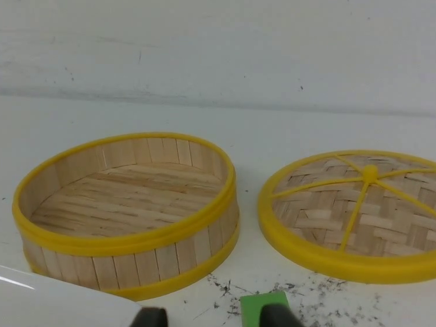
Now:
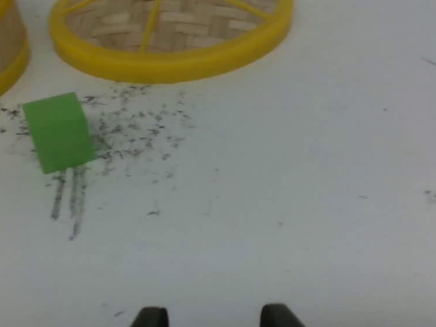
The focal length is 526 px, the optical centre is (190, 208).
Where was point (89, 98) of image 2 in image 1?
[290, 285]
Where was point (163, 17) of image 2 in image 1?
[363, 220]
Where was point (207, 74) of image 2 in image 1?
[402, 281]
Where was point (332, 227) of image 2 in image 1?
out of view
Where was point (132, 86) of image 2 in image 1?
[330, 280]
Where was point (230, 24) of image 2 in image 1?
[428, 235]
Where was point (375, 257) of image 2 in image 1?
out of view
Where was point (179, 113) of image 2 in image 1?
[374, 319]
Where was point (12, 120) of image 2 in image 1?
[224, 296]
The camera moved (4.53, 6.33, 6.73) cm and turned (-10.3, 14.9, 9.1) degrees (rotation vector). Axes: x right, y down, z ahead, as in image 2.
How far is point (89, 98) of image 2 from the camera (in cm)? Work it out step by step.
Match in image 1: (290, 285)
Lens distortion: small
Without the rotation = (290, 285) rotated by (10.3, -14.9, -9.1) degrees = (155, 184)
Parallax in y = 184 − 98 = 86 px
Pixels from centre = 184 − 208 = -24 px
Depth = (focal length × move down − pixels from centre × move ahead) ÷ parallax = (526 × 6.33 − (-24) × 6.73) ÷ 86 = (3329.58 − (-161.52)) ÷ 86 = 3491.1 ÷ 86 = 40.6 cm
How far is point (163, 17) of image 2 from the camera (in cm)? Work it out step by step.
Match in image 1: (363, 220)
Lens distortion: small
Without the rotation = (363, 220) rotated by (10.3, -14.9, -9.1) degrees = (214, 110)
Parallax in y = 110 − 17 = 93 px
Pixels from centre = 110 − 208 = -98 px
Depth = (focal length × move down − pixels from centre × move ahead) ÷ parallax = (526 × 6.33 − (-98) × 6.73) ÷ 93 = (3329.58 − (-659.54)) ÷ 93 = 3989.12 ÷ 93 = 42.9 cm
